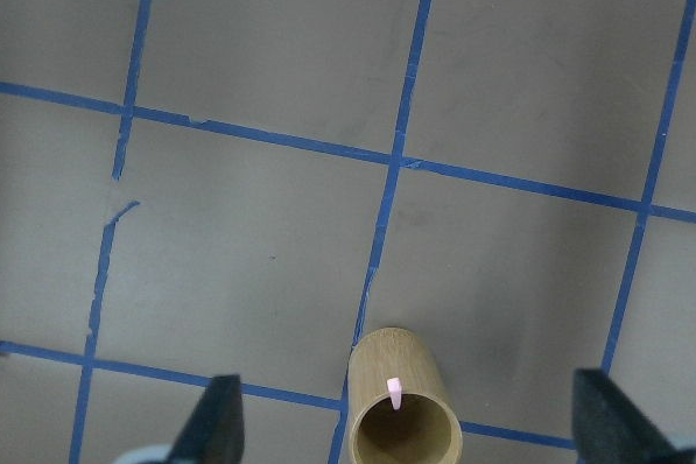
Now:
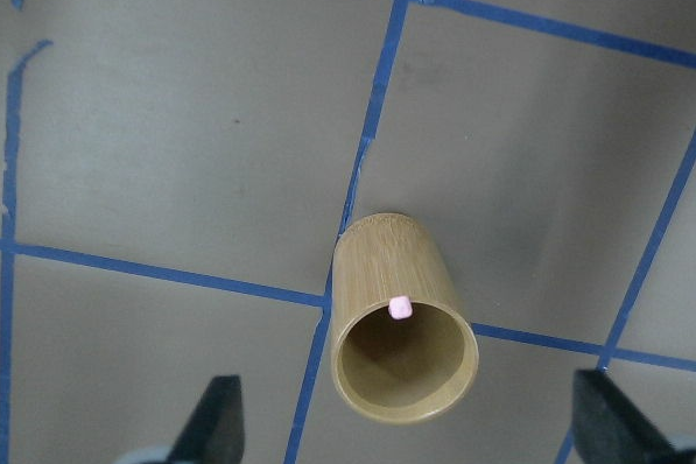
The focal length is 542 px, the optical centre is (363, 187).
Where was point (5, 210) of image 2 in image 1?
[89, 332]
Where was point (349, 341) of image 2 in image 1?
[361, 430]
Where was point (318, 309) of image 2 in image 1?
[336, 412]
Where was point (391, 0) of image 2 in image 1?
[387, 166]
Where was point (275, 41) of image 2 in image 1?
[303, 198]
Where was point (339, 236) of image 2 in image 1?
[353, 348]
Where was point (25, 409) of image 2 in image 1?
out of view
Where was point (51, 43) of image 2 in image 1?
[139, 203]
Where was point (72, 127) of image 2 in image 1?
[148, 265]
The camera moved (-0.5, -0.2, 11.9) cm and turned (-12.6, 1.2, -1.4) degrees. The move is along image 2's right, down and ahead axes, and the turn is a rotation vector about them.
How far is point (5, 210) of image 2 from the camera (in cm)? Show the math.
Same point in image 1: (89, 332)
Lens distortion: small
With the camera's turn undone = (89, 332) rotated by (12.6, -1.2, 1.4) degrees = (82, 204)
Shift in x = 82 − 5 = 77 px
Pixels from centre = 82 − 363 = -281 px
Depth = (focal length × move right − pixels from centre × move ahead) / shift = (542 × (-0.5) − (-281) × 11.9) / 77 = (-271 − (-3343.9)) / 77 = 3072.9 / 77 = 39.9 cm
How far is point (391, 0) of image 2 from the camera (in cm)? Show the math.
Same point in image 1: (387, 166)
Lens distortion: small
With the camera's turn undone = (387, 166) rotated by (12.6, -1.2, 1.4) degrees = (378, 44)
Shift in y = 44 − 0 = 44 px
Pixels from centre = 44 − 187 = -143 px
Depth = (focal length × move down − pixels from centre × move ahead) / shift = (542 × (-0.2) − (-143) × 11.9) / 44 = (-108.4 − (-1701.7)) / 44 = 1593.3 / 44 = 36.2 cm
